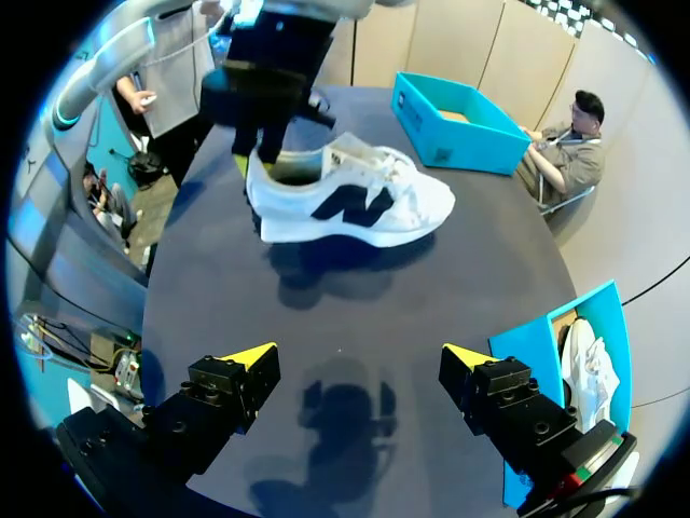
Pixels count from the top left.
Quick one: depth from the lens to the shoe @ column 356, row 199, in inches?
about 10.1 inches
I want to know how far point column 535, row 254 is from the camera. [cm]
about 41.4 centimeters
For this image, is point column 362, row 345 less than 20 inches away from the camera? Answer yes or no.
yes
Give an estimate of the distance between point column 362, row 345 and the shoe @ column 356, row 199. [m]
about 0.203 meters
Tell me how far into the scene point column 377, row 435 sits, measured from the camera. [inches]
about 10.1 inches
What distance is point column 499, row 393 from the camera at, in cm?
about 6.4 centimeters
